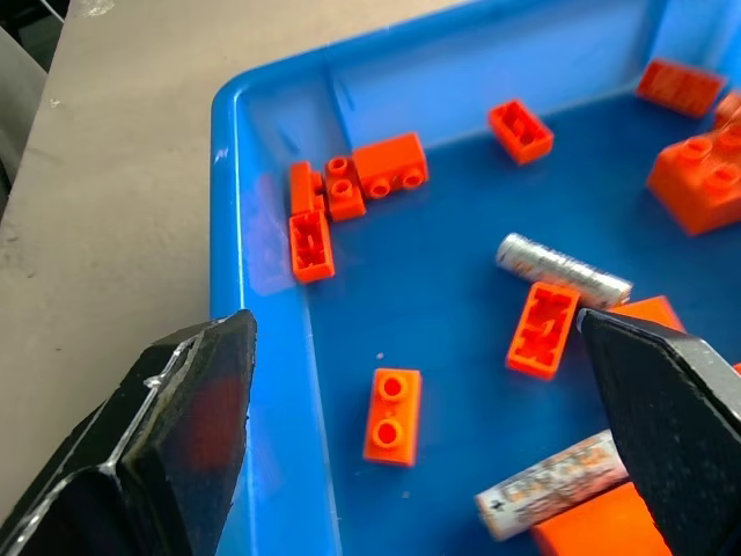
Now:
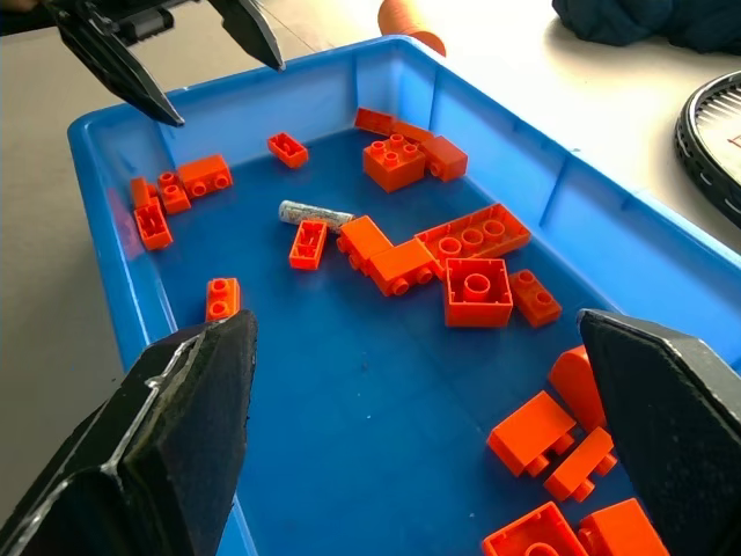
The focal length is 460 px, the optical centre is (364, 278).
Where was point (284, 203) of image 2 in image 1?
[509, 240]
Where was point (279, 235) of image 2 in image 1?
[494, 291]
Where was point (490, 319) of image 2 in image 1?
out of view
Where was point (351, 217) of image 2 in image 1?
[627, 291]
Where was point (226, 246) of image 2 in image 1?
[409, 294]
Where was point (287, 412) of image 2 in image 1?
out of view
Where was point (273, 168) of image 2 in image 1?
[494, 157]
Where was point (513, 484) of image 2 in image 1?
out of view
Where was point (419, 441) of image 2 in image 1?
out of view
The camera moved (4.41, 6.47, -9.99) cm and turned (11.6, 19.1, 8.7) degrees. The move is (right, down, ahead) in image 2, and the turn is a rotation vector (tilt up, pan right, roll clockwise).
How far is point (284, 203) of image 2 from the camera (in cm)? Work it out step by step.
Same point in image 1: (509, 240)
Lens distortion: small
Corrected for the turn = (509, 240) rotated by (-11.6, -19.1, -8.7) degrees = (351, 324)
Shift in y = 324 − 203 = 121 px
Pixels from centre = 324 − 278 = 46 px
Depth = (focal length × move down − pixels from centre × move ahead) ÷ shift = (460 × 6.47 − 46 × (-9.99)) ÷ 121 = (2976.2 − (-459.54)) ÷ 121 = 3435.74 ÷ 121 = 28.4 cm
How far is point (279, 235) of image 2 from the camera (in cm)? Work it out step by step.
Same point in image 1: (494, 291)
Lens distortion: small
Corrected for the turn = (494, 291) rotated by (-11.6, -19.1, -8.7) degrees = (346, 376)
Shift in y = 376 − 235 = 141 px
Pixels from centre = 376 − 278 = 98 px
Depth = (focal length × move down − pixels from centre × move ahead) ÷ shift = (460 × 6.47 − 98 × (-9.99)) ÷ 141 = (2976.2 − (-979.02)) ÷ 141 = 3955.22 ÷ 141 = 28.1 cm
